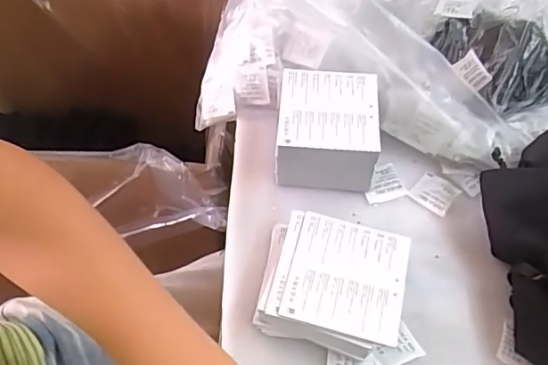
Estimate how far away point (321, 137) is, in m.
0.470
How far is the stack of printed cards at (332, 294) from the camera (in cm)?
42.4
